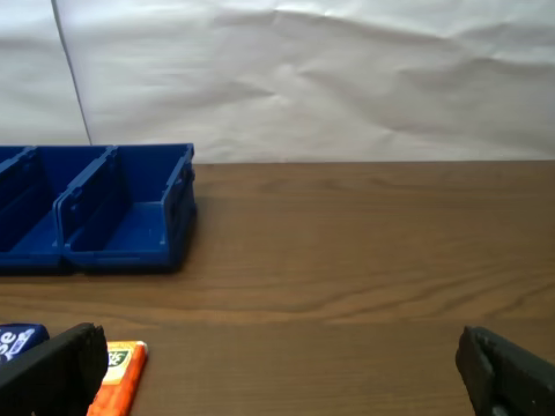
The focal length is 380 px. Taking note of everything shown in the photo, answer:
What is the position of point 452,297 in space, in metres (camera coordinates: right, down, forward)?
(0.162, 0.083, 0.345)

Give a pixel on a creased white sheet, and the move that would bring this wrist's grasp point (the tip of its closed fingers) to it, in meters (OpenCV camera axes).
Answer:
(357, 81), offset (0.111, -0.210, 0.434)

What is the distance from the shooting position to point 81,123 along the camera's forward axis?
22.27 inches

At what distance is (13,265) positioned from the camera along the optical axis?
1.186 feet

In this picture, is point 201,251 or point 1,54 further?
point 1,54

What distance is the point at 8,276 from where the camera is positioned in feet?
1.249

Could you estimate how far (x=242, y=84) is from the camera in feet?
1.760

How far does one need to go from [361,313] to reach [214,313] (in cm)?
12.9

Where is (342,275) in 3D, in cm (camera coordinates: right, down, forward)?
(6.5, 6.7, 37.4)

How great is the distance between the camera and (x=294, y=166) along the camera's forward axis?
0.596m

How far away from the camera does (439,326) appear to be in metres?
0.315

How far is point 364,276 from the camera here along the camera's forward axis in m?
0.372

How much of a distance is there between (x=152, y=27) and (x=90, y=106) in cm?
14.9

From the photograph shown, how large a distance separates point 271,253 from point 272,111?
0.241m

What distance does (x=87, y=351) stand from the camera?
0.292 ft

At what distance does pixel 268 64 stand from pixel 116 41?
0.675ft

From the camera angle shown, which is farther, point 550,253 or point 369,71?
point 369,71
